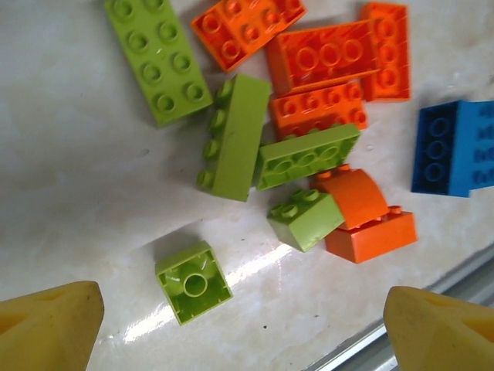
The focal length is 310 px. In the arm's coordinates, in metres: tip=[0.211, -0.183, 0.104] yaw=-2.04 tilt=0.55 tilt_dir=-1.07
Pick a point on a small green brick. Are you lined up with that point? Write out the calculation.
Small green brick: pixel (193, 282)
Going straight down, the gripper lands at: (199, 250)
Offset right in the picture ≈ -0.002 m
Offset up in the picture ≈ -0.018 m
Picture right, in the arm's axes = (cos(yaw), sin(yaw)) = (cos(-2.04), sin(-2.04)) = (-0.452, -0.892)
Picture up, in the arm's axes = (-sin(yaw), cos(yaw)) = (0.892, -0.452)
Move = offset right · picture right + offset up · picture up = -0.002 · (-0.452, -0.892) + (-0.018) · (0.892, -0.452) = (-0.015, 0.010) m
Goal = tip + move = (0.211, -0.183) + (-0.015, 0.010) = (0.196, -0.173) m
Length of the move = √((-0.015)² + 0.010²) = 0.018 m
Lined up (within 0.02 m)? 0.018 < 0.02, so yes
